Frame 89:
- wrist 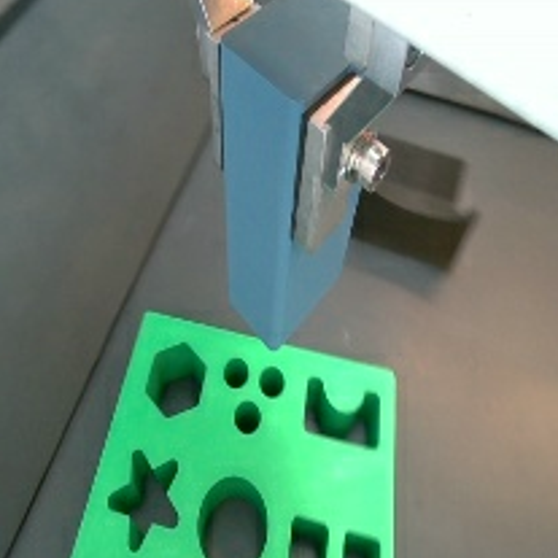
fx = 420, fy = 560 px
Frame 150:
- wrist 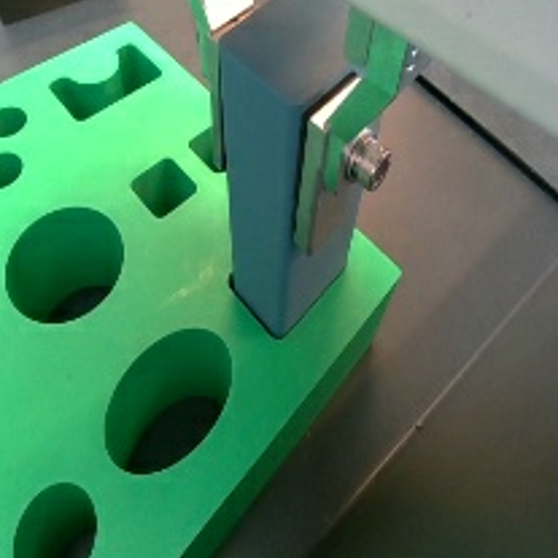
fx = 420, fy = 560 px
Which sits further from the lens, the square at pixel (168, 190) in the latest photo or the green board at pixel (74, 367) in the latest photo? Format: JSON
{"result": "square"}
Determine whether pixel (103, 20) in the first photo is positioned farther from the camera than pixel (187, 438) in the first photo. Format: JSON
{"result": true}
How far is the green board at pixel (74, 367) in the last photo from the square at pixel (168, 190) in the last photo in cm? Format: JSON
{"result_cm": 10.1}
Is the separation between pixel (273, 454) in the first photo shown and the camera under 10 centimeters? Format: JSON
{"result": false}
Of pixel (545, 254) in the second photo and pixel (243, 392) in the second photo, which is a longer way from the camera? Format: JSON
{"result": "pixel (545, 254) in the second photo"}
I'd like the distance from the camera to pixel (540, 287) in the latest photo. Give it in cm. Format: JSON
{"result_cm": 28.3}
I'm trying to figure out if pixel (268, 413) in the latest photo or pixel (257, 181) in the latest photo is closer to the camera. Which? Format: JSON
{"result": "pixel (257, 181) in the latest photo"}
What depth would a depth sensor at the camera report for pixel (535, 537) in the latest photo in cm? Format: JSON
{"result_cm": 20.6}
